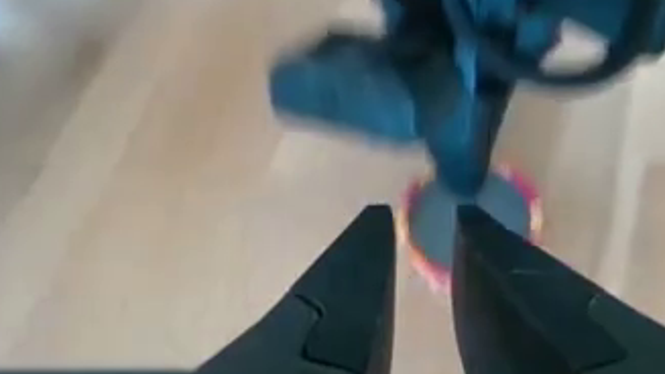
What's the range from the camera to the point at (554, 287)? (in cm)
About 7.8 cm.
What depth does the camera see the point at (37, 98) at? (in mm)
About 436 mm.
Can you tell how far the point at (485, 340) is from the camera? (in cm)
About 9.3 cm.
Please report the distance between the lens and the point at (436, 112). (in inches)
About 7.8 in.
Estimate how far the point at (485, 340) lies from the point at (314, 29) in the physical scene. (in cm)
About 33.3 cm.
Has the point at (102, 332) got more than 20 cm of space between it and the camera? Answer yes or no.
Yes.
